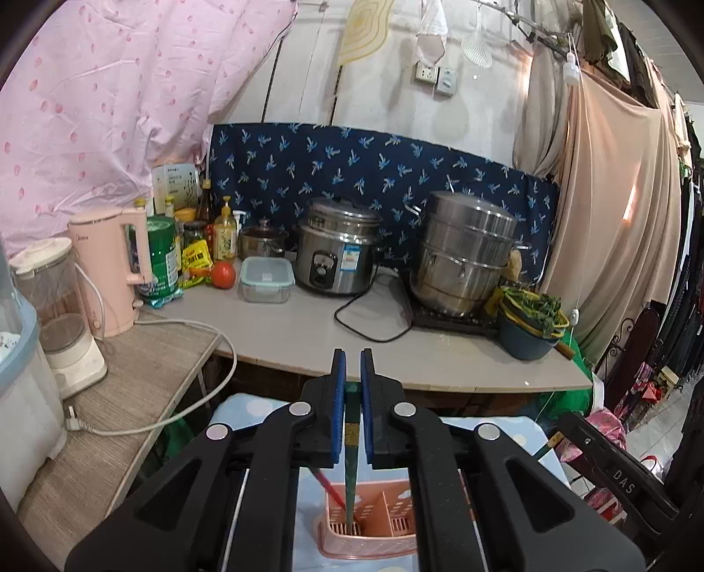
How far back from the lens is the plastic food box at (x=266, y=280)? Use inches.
26.7in
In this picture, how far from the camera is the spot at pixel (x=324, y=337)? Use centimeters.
61.6cm
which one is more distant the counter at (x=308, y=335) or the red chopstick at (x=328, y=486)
the counter
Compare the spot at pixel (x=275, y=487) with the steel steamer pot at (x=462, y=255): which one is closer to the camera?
the spot at pixel (x=275, y=487)
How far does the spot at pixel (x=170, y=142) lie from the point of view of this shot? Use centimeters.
64.9cm
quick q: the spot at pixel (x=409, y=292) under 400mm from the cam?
no
